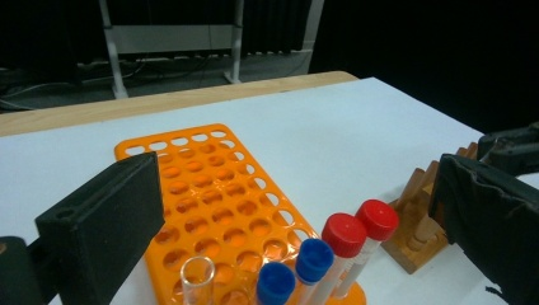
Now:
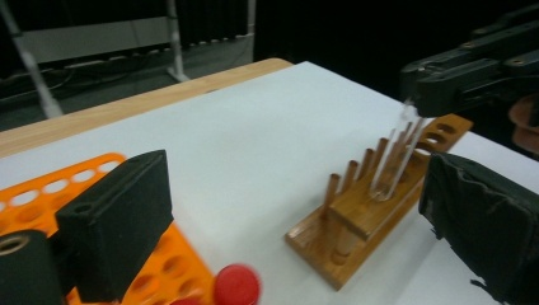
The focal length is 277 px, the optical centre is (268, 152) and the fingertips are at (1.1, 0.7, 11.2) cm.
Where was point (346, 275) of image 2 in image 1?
[421, 261]
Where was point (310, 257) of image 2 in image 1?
[386, 240]
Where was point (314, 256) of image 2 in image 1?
[390, 239]
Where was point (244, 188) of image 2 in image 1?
[322, 175]
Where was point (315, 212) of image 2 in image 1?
[391, 204]
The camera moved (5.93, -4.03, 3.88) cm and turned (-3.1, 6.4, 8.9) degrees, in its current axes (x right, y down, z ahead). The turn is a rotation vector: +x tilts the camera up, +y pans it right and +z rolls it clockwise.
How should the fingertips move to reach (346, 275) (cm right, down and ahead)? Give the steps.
Same point in image 1: (421, 261)
Lens distortion: small
With the camera's turn undone = (421, 261) rotated by (3.1, -6.4, -8.9) degrees = (393, 218)
Disparity in y = 218 - 275 = -57 px
Pixels from centre = 218 - 152 = 66 px
Depth = (focal length * move down - pixels from centre * move ahead) / disparity = (277 * (-4.03) - 66 * 3.88) / (-57) = (-1116.31 - 256.08) / (-57) = -1372.39 / (-57) = 24.1 cm
Right of the camera = (x - centre x) * depth / focal length = (346 - 268) * 24.1 / 277 = 6.8 cm
Down from the camera = (y - centre y) * depth / focal length = (275 - 152) * 24.1 / 277 = 10.7 cm
From the fingertips = (right, down, depth) - fingertips = (6.8, 10.7, 24.1) - (1.1, 0.7, 11.2) = (5.7, 10.0, 12.9) cm
Would closing now pinch that exact spot? no
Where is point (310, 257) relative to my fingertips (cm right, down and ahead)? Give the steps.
Same point in image 1: (386, 240)
Lens distortion: small
With the camera's turn undone = (386, 240) rotated by (3.1, -6.4, -8.9) degrees = (360, 205)
Disparity in y = 205 - 257 = -52 px
Pixels from centre = 205 - 152 = 53 px
Depth = (focal length * move down - pixels from centre * move ahead) / disparity = (277 * (-4.03) - 53 * 3.88) / (-52) = (-1116.31 - 205.64) / (-52) = -1321.95 / (-52) = 25.4 cm
Right of the camera = (x - centre x) * depth / focal length = (310 - 268) * 25.4 / 277 = 3.9 cm
Down from the camera = (y - centre y) * depth / focal length = (257 - 152) * 25.4 / 277 = 9.6 cm
From the fingertips = (right, down, depth) - fingertips = (3.9, 9.6, 25.4) - (1.1, 0.7, 11.2) = (2.8, 8.9, 14.2) cm
Would closing now pinch that exact spot? no
